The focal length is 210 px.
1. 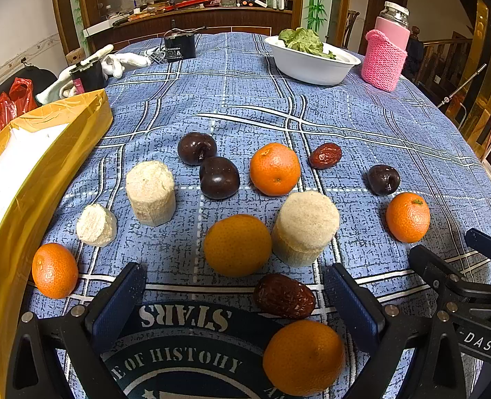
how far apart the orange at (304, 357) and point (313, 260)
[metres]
0.054
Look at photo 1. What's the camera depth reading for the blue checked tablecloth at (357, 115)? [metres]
0.221
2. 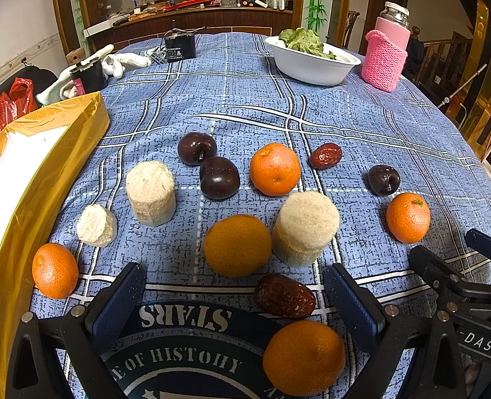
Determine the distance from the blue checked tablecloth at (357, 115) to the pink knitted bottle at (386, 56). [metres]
0.188
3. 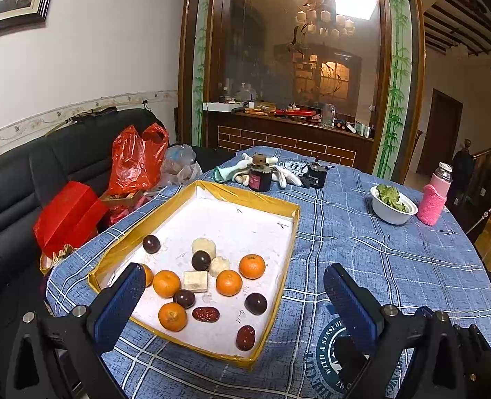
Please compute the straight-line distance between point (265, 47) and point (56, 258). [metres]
1.641
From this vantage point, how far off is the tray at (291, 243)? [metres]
0.345
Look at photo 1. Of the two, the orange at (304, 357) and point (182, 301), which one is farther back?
point (182, 301)
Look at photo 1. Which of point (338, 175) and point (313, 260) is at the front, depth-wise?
point (313, 260)
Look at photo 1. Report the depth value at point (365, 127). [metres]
0.209
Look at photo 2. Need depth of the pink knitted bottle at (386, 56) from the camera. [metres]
0.247
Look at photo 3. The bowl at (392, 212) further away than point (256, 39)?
Nope
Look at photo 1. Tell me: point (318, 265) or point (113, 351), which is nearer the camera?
point (113, 351)
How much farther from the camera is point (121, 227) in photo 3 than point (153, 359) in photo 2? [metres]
0.252
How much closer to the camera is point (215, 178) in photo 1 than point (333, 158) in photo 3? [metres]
1.135
